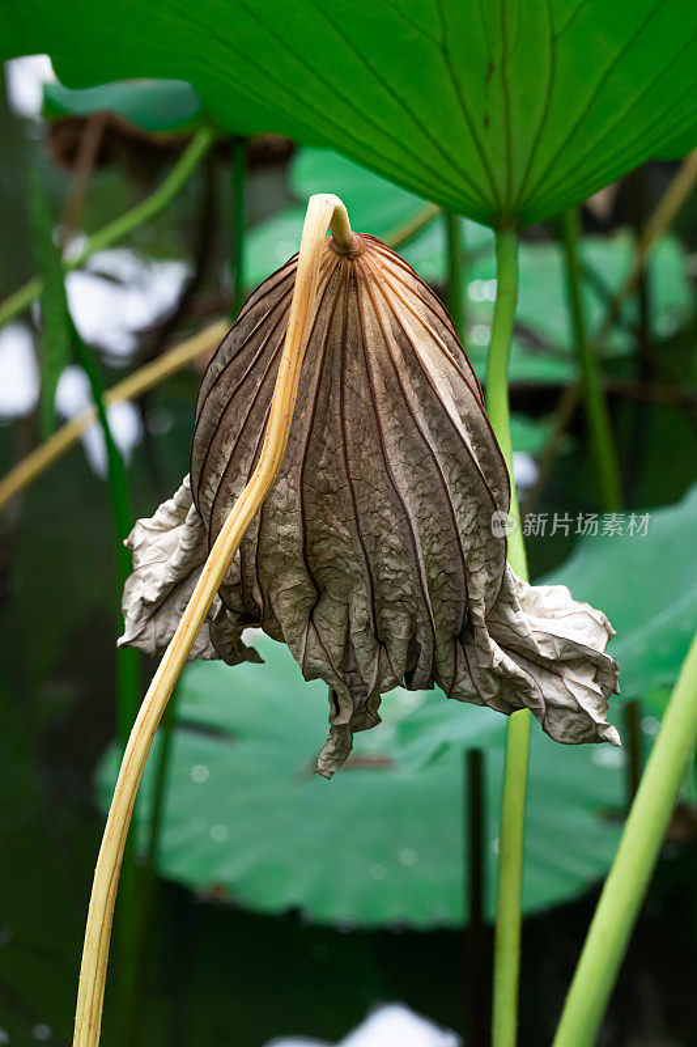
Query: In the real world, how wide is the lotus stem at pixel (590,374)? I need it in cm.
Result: About 1.1 cm
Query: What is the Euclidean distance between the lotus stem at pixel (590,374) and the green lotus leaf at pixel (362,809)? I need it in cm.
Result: About 38.0 cm
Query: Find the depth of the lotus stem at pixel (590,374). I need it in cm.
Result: About 94.8 cm
